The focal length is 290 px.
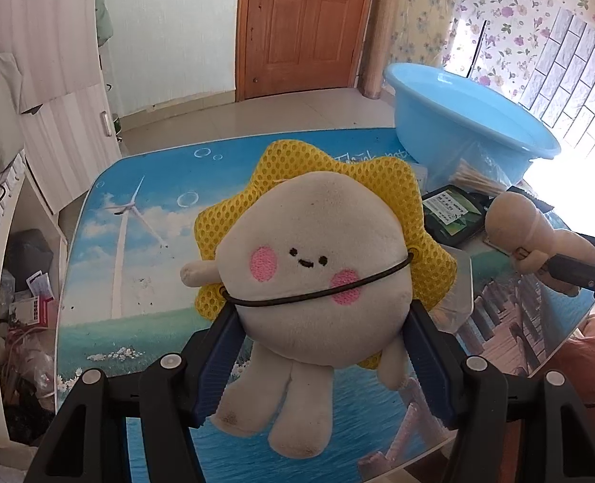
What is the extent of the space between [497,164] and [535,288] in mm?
132

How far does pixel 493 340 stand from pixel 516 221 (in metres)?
0.092

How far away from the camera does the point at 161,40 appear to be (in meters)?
1.082

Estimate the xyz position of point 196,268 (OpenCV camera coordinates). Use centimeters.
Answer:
(-4.2, 1.2, 11.8)

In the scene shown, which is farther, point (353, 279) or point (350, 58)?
point (350, 58)

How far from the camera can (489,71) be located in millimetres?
1055

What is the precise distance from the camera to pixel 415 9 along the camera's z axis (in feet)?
4.037

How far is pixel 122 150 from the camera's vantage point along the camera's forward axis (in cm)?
109.9

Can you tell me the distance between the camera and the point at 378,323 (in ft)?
0.316

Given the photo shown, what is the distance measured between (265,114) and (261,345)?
1568mm

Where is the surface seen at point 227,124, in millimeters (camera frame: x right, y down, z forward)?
(-369, -595, 1392)

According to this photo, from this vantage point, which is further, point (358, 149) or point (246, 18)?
point (246, 18)

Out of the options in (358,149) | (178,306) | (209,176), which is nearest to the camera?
(178,306)

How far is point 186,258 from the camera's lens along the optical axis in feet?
0.706

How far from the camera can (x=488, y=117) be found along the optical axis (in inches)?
14.19

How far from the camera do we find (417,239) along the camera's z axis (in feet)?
0.374

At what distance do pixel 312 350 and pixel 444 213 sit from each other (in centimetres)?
19.4
